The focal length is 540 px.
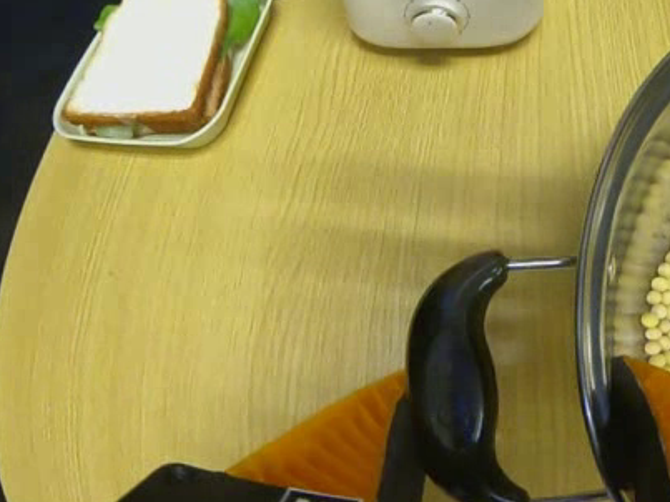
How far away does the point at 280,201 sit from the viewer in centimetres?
28.2

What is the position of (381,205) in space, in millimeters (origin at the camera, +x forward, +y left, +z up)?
(267, -23, 26)

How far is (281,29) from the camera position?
0.326m

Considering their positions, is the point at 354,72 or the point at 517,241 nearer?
the point at 517,241

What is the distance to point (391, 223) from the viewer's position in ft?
0.861

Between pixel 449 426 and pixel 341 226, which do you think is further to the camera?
pixel 341 226

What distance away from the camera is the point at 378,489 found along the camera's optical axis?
9.8cm

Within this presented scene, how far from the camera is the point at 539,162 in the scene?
0.830 ft

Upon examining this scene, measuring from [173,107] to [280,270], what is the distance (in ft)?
0.375

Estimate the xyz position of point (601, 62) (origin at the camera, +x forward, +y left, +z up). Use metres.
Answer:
(0.264, -0.152, 0.125)

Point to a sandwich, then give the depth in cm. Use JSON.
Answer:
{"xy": [162, 54], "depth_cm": 29.0}

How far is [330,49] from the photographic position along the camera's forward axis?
31.0cm

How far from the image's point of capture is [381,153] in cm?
27.6

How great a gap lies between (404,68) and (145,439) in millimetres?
280

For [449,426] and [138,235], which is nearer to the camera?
[449,426]

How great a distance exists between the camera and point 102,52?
30.4 centimetres

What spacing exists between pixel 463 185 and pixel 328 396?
0.444ft

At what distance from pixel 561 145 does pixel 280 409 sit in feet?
0.685
